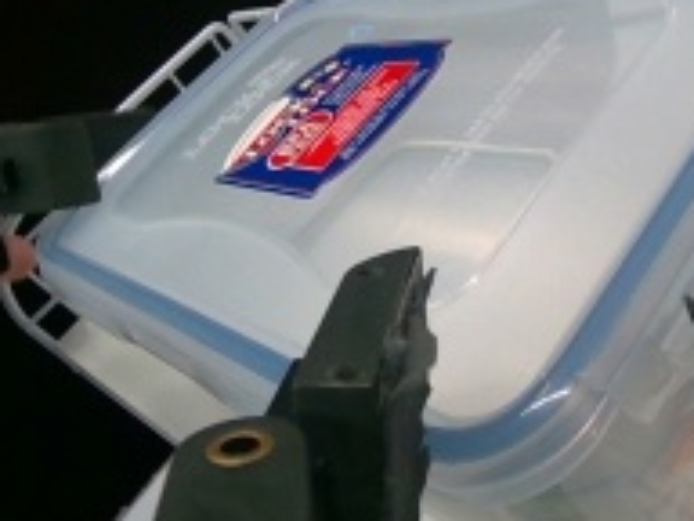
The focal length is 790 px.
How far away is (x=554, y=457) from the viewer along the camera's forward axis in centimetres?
10.1

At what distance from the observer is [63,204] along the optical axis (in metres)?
0.24

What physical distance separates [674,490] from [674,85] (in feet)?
0.23

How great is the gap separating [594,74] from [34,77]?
1.11 m

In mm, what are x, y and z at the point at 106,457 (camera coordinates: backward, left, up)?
(-1309, 364, -307)

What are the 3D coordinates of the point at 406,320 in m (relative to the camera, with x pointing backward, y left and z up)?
(-0.088, -0.007, -0.007)

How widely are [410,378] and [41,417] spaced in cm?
124.8

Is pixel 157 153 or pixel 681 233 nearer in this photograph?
pixel 681 233

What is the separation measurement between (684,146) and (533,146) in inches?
1.23

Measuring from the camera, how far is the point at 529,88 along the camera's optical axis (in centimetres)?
15.3

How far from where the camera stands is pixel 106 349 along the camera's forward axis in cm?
34.0

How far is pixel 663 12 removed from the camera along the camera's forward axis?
14.3 cm

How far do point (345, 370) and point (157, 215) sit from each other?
0.15m

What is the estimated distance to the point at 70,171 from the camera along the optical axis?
234 millimetres

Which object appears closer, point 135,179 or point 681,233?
point 681,233

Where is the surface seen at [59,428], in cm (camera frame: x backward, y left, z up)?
(-124.9, 41.2, -24.8)

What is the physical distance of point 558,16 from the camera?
0.17 metres

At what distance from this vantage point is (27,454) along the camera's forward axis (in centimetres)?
123.1

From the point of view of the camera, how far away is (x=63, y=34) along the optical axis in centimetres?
114.1

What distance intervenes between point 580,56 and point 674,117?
3.5cm
